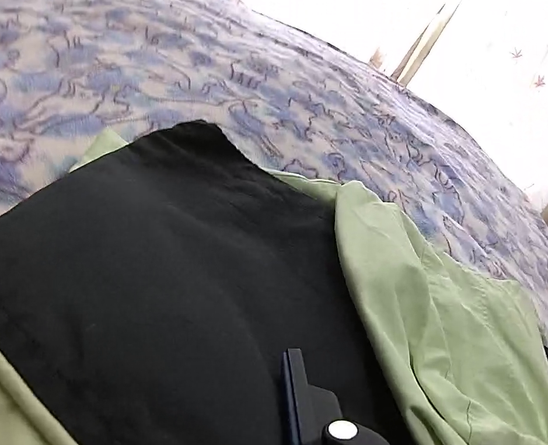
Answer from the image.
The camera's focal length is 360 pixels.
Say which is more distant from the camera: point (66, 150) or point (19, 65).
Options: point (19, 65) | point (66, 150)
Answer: point (19, 65)
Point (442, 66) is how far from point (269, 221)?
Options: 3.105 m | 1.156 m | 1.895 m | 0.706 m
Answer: 1.156 m
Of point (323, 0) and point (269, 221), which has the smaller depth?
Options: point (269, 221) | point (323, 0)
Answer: point (269, 221)
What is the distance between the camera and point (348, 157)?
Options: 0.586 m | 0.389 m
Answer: 0.389 m
